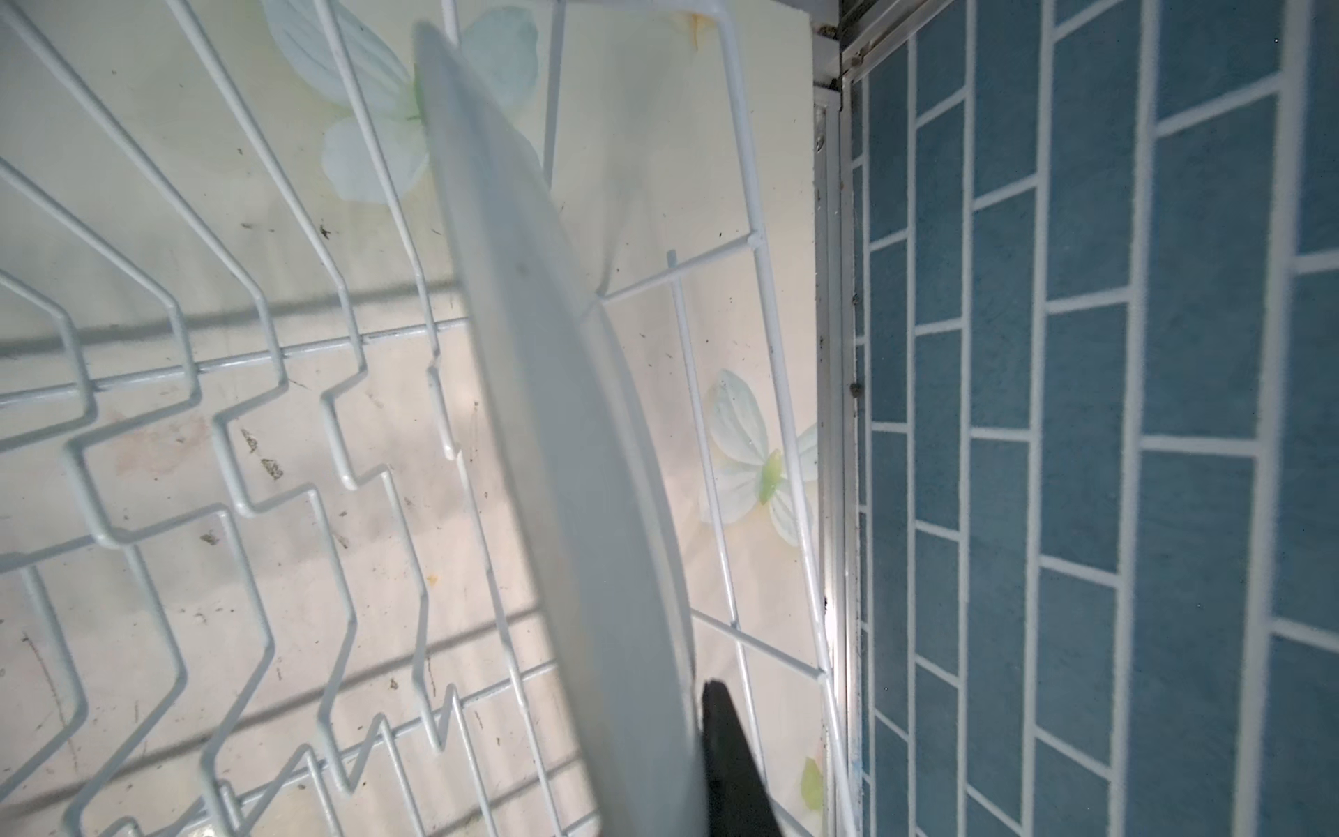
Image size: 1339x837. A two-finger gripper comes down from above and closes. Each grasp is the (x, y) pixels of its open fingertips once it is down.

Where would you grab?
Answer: [[190, 543], [271, 507]]

